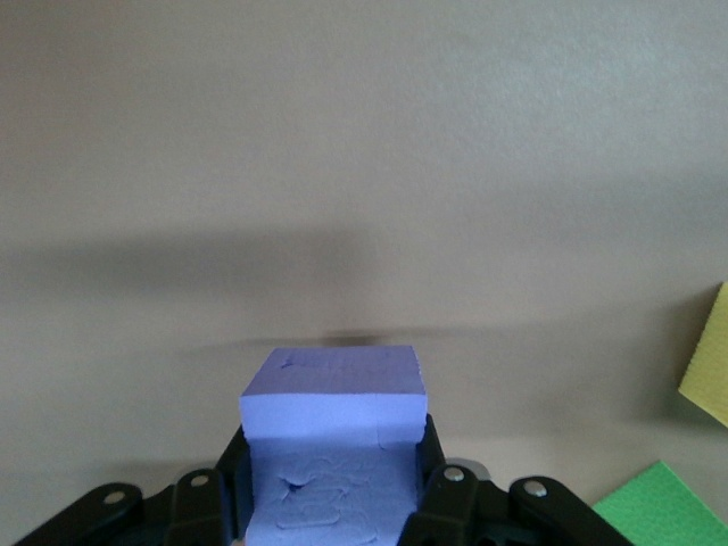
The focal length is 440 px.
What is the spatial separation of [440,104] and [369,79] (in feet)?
0.109

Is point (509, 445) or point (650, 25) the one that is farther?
point (509, 445)

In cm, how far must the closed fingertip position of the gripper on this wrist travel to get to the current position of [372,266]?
8.0

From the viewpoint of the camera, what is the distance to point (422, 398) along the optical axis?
132mm

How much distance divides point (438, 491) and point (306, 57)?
0.176 metres

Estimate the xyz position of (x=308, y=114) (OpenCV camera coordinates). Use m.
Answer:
(-0.026, -0.072, 0.196)

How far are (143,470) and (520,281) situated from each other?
223 mm

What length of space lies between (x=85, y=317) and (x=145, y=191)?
0.073 meters

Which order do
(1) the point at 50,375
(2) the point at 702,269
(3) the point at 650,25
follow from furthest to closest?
(1) the point at 50,375 → (2) the point at 702,269 → (3) the point at 650,25

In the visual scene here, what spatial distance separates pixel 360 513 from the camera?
130 mm

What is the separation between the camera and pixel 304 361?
6.36 inches

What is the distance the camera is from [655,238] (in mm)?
204

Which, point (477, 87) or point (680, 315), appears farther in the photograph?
point (680, 315)

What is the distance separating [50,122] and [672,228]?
0.291 metres

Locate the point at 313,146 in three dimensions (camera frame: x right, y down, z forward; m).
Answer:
(-0.024, -0.058, 0.199)

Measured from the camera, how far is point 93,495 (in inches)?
4.16

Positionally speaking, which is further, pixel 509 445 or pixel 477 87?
pixel 509 445

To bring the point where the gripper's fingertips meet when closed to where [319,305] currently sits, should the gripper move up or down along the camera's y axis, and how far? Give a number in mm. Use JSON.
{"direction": "up", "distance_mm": 45}

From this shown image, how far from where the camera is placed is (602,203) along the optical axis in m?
0.201

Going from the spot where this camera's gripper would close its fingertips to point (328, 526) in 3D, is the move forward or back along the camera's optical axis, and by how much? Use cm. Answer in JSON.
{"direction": "back", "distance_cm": 3.4}

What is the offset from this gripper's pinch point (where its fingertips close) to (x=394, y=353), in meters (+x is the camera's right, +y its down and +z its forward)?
(0.021, -0.029, 0.007)

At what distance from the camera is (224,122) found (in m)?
0.197

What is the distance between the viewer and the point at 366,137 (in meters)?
0.197

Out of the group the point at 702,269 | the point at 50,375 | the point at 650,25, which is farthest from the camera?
the point at 50,375

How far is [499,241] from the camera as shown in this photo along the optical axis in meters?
0.206

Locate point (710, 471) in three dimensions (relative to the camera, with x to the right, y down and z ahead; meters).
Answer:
(0.181, 0.104, 0.230)
